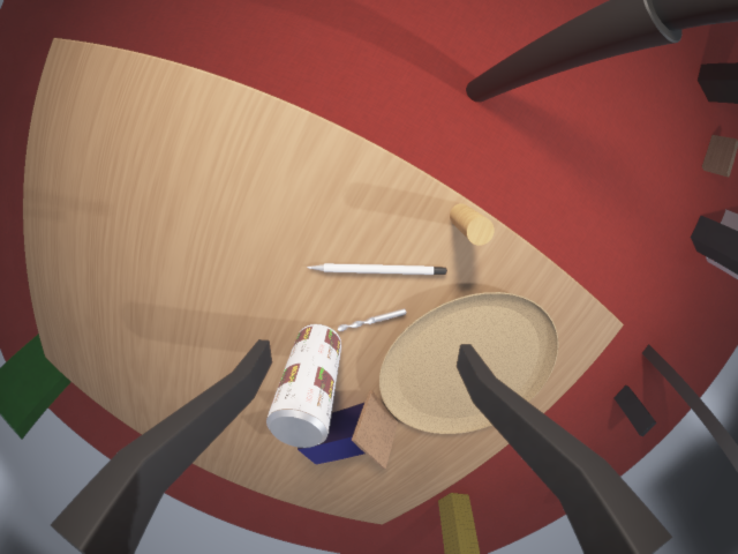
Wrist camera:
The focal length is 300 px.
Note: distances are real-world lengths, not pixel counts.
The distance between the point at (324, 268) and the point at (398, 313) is 0.09 m.
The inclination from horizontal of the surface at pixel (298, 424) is 1°.
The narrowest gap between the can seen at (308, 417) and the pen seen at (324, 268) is 0.06 m.
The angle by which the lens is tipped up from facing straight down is 24°.
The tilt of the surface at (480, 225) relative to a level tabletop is 0°.
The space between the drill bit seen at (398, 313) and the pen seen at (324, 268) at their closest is 0.04 m.
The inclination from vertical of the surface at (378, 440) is 16°.
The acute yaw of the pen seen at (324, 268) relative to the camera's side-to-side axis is 1°.
